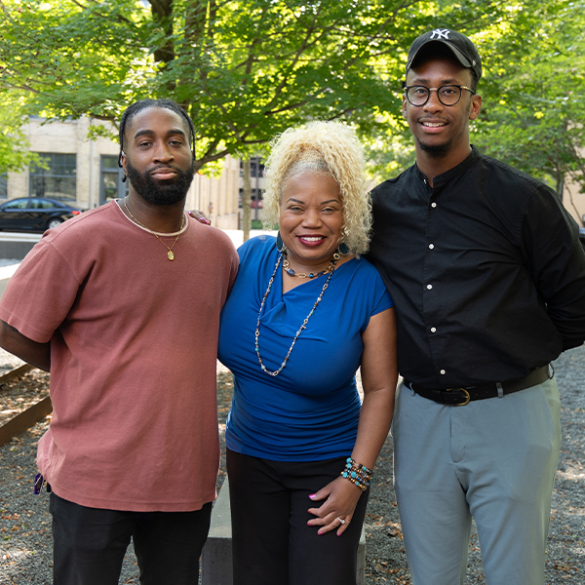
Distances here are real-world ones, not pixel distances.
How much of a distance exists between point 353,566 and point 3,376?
641cm

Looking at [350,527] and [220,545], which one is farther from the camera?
[220,545]

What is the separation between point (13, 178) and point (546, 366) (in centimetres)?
3398

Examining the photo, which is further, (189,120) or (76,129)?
(76,129)

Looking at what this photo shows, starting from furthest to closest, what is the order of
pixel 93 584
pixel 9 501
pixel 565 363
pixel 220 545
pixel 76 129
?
pixel 76 129, pixel 565 363, pixel 9 501, pixel 220 545, pixel 93 584

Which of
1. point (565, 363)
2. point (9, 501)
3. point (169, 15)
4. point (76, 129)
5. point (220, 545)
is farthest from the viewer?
point (76, 129)

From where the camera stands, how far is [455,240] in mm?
2529

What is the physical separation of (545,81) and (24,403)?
10.8 metres

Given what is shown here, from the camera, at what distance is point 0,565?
4016 millimetres

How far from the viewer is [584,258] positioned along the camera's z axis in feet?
8.34

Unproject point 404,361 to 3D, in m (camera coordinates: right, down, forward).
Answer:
(0.45, 0.27, 2.57)

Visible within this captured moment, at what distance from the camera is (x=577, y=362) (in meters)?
10.7

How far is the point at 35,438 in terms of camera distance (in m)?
6.28

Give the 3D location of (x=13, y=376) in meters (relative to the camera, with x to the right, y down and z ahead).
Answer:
(-3.44, 1.04, 7.92)

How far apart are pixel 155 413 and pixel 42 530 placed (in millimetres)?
2839

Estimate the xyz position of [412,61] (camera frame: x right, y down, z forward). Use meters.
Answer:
(0.48, -0.93, 2.58)

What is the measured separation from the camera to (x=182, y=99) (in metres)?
6.66

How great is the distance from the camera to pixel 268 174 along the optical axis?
8.98ft

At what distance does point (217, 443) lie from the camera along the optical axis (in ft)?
8.51

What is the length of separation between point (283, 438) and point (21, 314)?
1.07 m

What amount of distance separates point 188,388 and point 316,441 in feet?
1.77

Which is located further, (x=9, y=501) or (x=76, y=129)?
(x=76, y=129)

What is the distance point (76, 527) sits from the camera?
225 centimetres
